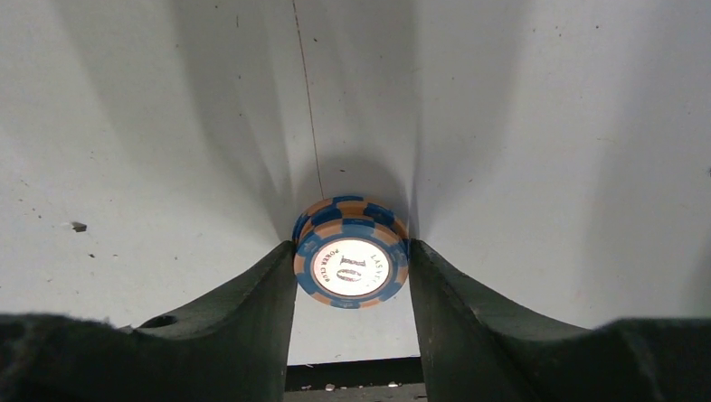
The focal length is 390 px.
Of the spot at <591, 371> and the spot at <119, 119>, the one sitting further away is the spot at <119, 119>.
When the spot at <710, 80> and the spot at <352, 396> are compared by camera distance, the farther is the spot at <352, 396>.
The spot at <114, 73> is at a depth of 11.5 cm.
